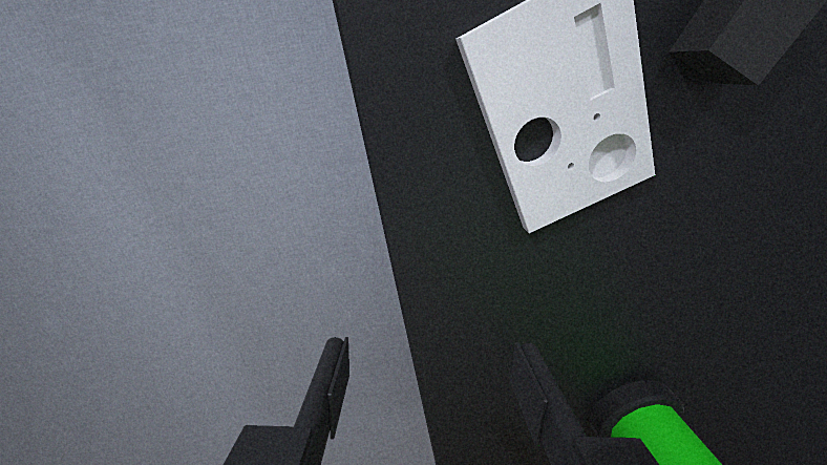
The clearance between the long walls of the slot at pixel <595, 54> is 0.6 in.
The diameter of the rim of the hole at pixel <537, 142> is 1.2 in.
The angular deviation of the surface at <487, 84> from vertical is 90 degrees.
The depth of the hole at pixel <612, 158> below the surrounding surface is 0.3 in.
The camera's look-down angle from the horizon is 62 degrees.
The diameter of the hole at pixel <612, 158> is 1.3 in.
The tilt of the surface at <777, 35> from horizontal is 0 degrees.
